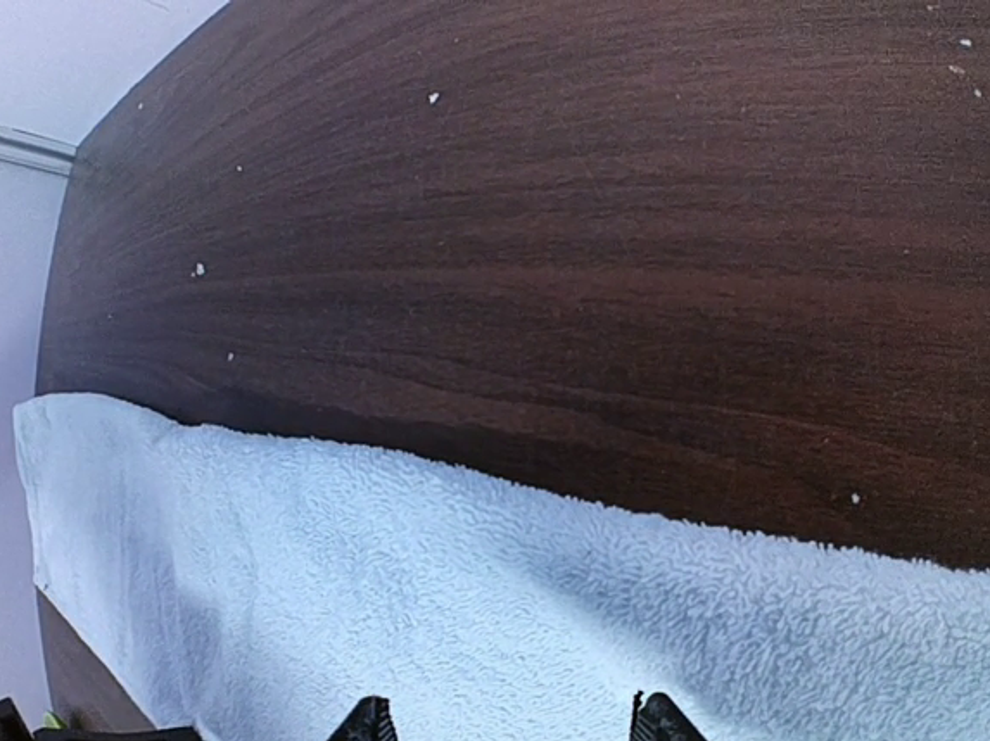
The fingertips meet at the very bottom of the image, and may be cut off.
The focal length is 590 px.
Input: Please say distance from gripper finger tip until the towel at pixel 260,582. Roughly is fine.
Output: 5 inches
